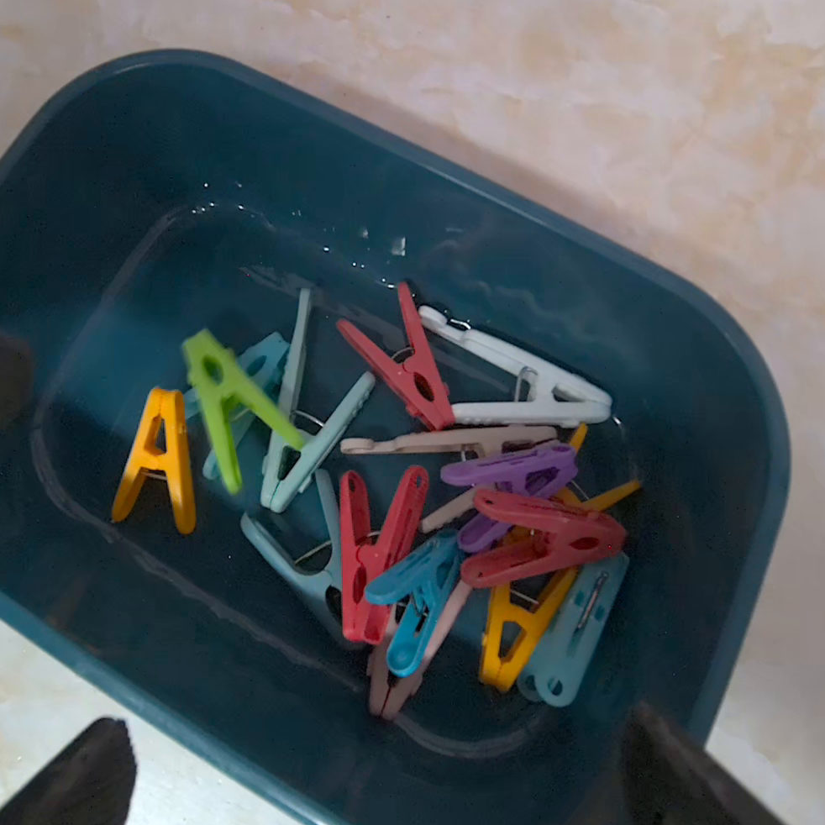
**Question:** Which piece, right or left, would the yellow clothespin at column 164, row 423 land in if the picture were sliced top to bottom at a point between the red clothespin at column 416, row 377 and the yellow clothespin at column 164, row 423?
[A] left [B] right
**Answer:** [A]

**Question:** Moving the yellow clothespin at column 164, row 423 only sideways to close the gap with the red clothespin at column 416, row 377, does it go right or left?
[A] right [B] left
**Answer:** [A]

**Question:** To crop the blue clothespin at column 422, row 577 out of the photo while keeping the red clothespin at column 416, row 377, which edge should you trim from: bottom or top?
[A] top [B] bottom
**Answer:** [B]

